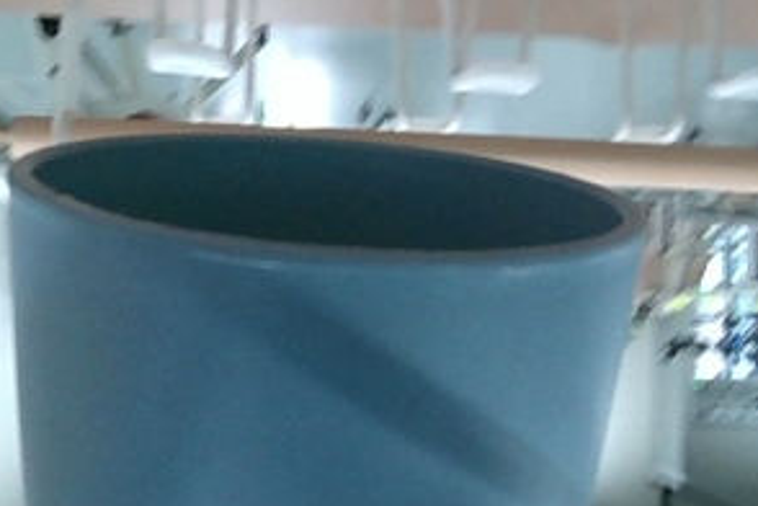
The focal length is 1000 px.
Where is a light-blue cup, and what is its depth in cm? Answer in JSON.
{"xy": [320, 360], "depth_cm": 8.5}
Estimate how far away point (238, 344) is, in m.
0.085
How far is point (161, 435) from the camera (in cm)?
9.0
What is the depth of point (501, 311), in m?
0.088
